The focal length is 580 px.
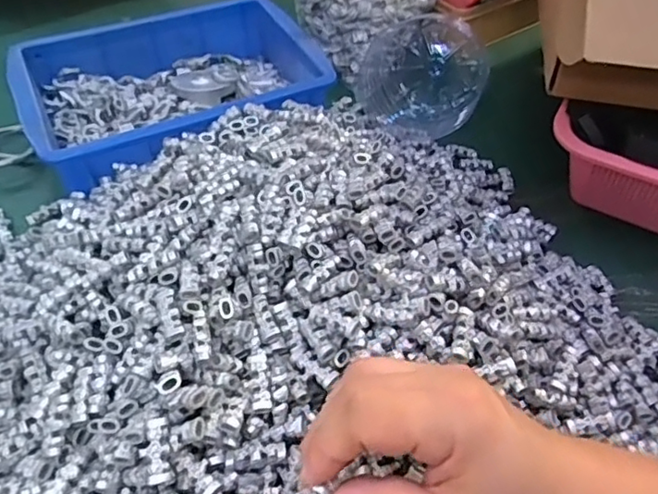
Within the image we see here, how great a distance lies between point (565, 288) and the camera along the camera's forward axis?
1.281 feet

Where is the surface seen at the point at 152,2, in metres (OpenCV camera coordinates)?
(-0.218, -0.309, 0.740)

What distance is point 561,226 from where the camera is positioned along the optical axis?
1.525 feet

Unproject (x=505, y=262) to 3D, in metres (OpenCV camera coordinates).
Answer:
(0.116, 0.010, 0.371)

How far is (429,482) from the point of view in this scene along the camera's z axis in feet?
0.766

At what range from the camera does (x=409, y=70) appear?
56.7 centimetres

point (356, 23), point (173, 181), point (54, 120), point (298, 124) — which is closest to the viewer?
point (173, 181)

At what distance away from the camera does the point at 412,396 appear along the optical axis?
224 millimetres

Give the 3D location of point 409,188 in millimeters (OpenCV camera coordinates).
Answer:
(57, -41, 397)

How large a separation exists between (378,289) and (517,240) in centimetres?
12.1

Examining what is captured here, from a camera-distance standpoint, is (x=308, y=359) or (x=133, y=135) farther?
(x=133, y=135)

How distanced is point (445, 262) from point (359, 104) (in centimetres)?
27.6

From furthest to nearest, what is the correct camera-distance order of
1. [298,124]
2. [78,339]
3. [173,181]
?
[298,124] → [173,181] → [78,339]

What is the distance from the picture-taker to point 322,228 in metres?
0.364

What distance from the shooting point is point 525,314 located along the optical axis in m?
0.350

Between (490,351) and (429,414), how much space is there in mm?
124

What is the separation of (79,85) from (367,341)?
38.7 cm

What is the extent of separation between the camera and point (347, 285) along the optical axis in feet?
1.113

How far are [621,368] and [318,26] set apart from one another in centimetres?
42.8

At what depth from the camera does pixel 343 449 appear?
22.3cm

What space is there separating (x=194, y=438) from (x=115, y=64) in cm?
41.3

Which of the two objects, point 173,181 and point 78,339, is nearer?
point 78,339

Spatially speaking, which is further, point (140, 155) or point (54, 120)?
point (54, 120)
